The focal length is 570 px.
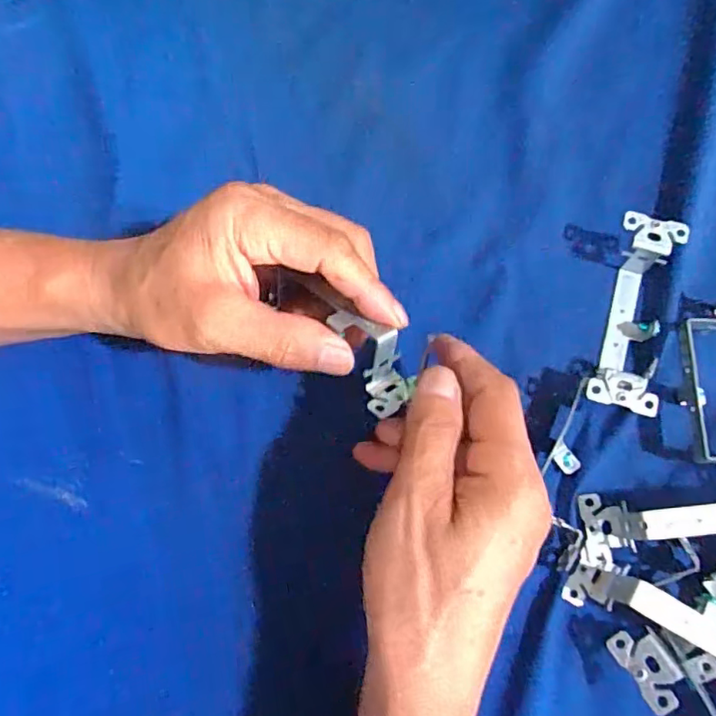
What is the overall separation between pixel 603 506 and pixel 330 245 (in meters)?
0.182

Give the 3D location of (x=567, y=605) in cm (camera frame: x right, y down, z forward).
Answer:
(10.0, 11.8, 26.4)

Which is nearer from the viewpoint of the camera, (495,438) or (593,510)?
(495,438)

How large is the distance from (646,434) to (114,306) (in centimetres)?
26.6

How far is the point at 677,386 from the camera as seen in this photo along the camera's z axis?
11.36 inches

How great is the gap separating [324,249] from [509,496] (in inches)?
4.82

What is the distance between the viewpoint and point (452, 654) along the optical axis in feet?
0.643

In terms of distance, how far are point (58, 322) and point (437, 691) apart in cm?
23.2

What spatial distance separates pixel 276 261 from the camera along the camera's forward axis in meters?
0.244

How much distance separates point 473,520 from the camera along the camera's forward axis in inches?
7.92

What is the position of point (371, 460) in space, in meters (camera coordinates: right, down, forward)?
(0.007, 0.050, 0.274)

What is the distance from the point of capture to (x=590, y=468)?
0.918 feet

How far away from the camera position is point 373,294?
24.5 cm

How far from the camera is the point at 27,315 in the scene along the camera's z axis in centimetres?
27.6

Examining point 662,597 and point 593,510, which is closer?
point 662,597

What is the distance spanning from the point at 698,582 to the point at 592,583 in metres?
0.046

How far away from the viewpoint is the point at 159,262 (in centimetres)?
24.4

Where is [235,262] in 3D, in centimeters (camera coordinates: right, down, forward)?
(-5.1, -4.0, 24.3)

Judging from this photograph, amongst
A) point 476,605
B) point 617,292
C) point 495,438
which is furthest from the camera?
point 617,292

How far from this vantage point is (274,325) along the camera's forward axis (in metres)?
0.242

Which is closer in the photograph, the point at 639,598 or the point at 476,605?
the point at 476,605

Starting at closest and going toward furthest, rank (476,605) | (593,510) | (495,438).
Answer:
1. (476,605)
2. (495,438)
3. (593,510)

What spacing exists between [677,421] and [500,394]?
0.393ft
